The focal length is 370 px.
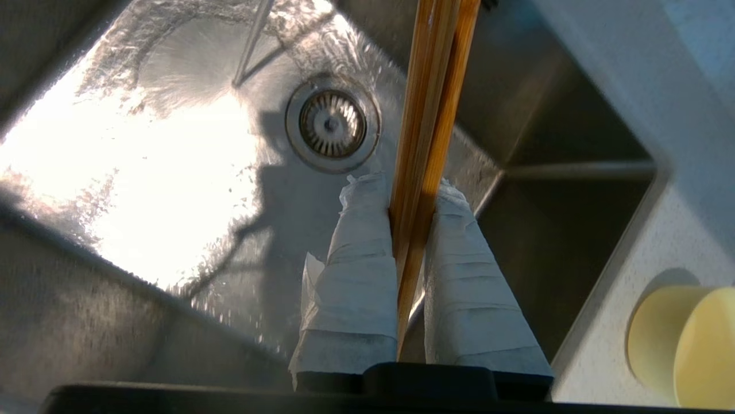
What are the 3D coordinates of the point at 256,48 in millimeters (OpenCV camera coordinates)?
(-133, -187, 428)

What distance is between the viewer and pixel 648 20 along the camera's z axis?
12.74 inches

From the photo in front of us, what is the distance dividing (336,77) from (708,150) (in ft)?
1.337

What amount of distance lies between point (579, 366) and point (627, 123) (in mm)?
224

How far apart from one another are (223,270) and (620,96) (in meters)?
0.435

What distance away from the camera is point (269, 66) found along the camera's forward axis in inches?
17.15

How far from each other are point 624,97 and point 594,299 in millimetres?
184

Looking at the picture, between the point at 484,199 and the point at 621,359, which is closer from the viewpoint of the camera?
the point at 621,359

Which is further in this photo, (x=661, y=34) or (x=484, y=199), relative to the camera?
(x=484, y=199)

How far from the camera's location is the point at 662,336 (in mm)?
320

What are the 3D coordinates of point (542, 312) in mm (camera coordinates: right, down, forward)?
(174, 104, 373)

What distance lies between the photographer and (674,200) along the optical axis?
35.5 centimetres

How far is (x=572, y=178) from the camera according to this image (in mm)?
439

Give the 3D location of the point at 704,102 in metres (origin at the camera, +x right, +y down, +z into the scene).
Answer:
(0.326, -0.105, 0.359)

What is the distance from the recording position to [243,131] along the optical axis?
42.7 centimetres

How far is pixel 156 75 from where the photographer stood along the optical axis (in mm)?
390

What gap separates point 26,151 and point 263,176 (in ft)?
0.729

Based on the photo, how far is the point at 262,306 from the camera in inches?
17.17

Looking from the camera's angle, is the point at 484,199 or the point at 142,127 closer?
the point at 142,127

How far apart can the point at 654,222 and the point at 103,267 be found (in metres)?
0.550

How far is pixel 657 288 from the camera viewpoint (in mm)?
352
